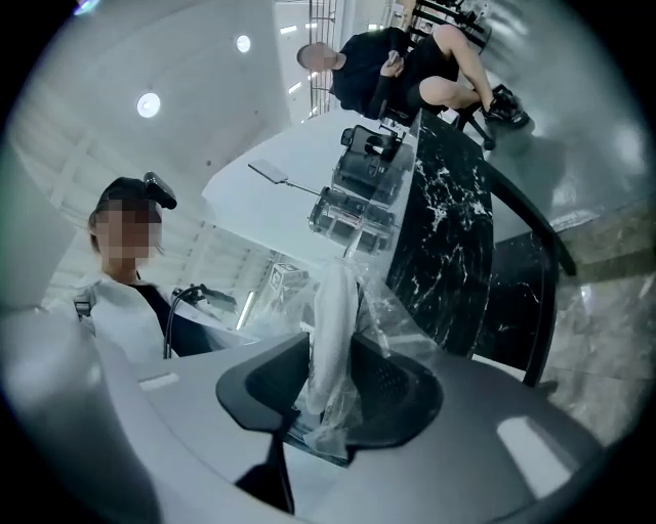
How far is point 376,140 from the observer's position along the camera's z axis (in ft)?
6.504

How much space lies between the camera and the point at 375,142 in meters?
2.011

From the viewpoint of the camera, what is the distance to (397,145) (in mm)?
1973

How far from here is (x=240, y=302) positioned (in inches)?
145.29

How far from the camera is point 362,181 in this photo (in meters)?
1.954
